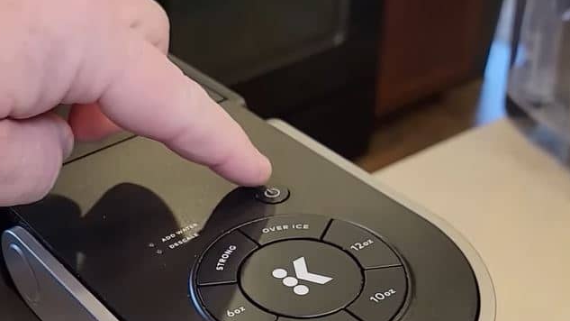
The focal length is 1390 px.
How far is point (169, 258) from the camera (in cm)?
53.4
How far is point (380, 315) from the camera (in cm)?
50.4
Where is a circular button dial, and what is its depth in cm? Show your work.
Position in the image: (301, 282)
Endpoints: (196, 279), (408, 285)
Span in pixels = sqrt((408 - 196)^2 + (285 - 279)^2) = 212 px
Actual span: about 7.9 cm
Distance from the camera = focal length * actual span / span in pixels = 1390 * 7.9 / 212 = 51.8 cm
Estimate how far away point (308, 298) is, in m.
0.513
